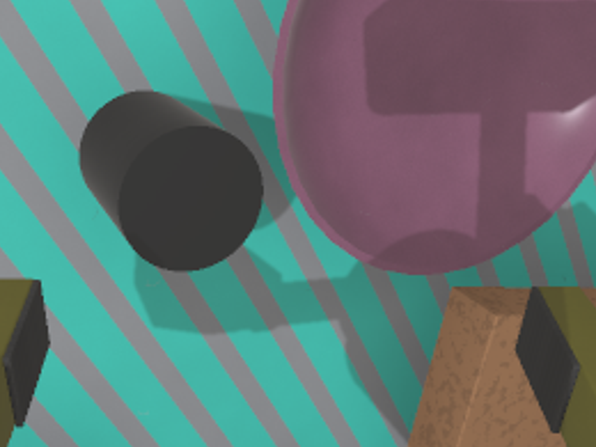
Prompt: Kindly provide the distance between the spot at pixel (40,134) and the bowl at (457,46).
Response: about 145 mm

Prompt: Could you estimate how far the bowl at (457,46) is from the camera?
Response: about 275 mm

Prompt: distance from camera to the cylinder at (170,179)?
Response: about 196 mm

